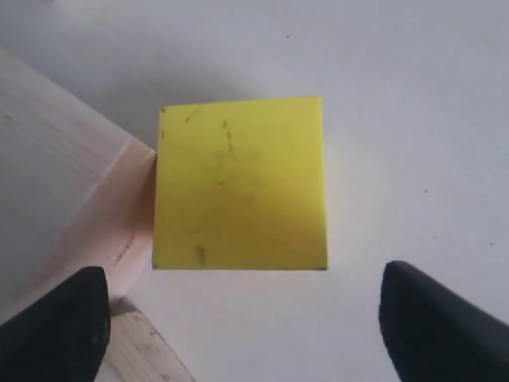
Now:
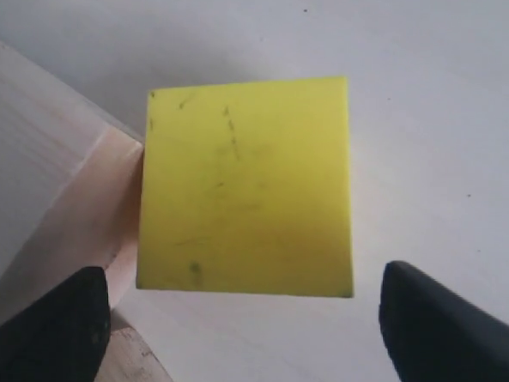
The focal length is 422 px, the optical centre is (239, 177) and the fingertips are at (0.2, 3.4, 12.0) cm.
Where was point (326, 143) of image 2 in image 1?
[305, 147]
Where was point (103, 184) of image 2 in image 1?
[124, 184]
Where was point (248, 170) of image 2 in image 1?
[244, 170]
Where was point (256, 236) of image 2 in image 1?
[251, 221]
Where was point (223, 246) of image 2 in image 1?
[225, 230]
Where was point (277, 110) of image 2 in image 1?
[266, 121]
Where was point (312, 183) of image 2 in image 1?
[295, 178]
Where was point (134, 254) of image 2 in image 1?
[147, 243]
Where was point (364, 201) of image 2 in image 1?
[339, 195]
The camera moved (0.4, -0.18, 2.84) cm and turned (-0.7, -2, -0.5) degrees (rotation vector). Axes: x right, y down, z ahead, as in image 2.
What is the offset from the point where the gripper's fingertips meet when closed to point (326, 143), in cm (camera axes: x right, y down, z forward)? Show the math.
In image 1: (305, 147)
Lens distortion: small
With the camera's turn undone = (305, 147) rotated by (0.7, 2, 0.5) degrees = (321, 142)
Shift in x = 321 - 326 = -5 px, too small to triangulate
Depth ≈ 11.4 cm
Right of the camera = (x - centre x) × depth / focal length = (326 - 239) × 11.4 / 422 = 2.4 cm
Down from the camera = (y - centre y) × depth / focal length = (143 - 177) × 11.4 / 422 = -0.9 cm
Offset = (right, down, depth) - fingertips = (2.4, -0.9, 11.4) - (0.2, 3.4, 12.0) = (2.2, -4.3, -0.6) cm
Between the fingers? no
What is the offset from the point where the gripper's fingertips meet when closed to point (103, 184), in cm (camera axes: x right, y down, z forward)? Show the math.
In image 1: (124, 184)
Lens distortion: small
With the camera's turn undone = (124, 184) rotated by (0.7, 2, 0.5) degrees = (140, 178)
Shift in x = 140 - 103 = 37 px
Pixels from centre = 140 - 239 = -99 px
Depth = (focal length × move right - pixels from centre × move ahead) / shift = (422 × 0.4 - (-99) × 2.84) / 37 = (168.8 - (-281.16)) / 37 = 449.96 / 37 = 12.2 cm
Right of the camera = (x - centre x) × depth / focal length = (103 - 239) × 12.2 / 422 = -3.9 cm
Down from the camera = (y - centre y) × depth / focal length = (184 - 177) × 12.2 / 422 = 0.2 cm
Offset = (right, down, depth) - fingertips = (-3.9, 0.2, 12.2) - (0.2, 3.4, 12.0) = (-4.1, -3.2, 0.2) cm
Between the fingers? no
